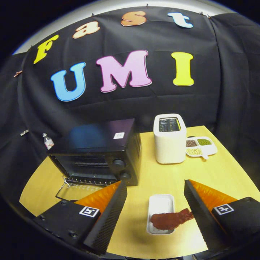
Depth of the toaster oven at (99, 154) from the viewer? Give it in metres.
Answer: 0.322 metres
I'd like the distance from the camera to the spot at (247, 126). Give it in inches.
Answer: 21.8 inches
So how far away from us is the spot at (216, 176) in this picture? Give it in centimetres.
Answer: 30.3 centimetres
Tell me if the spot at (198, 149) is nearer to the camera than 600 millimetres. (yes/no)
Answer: Yes
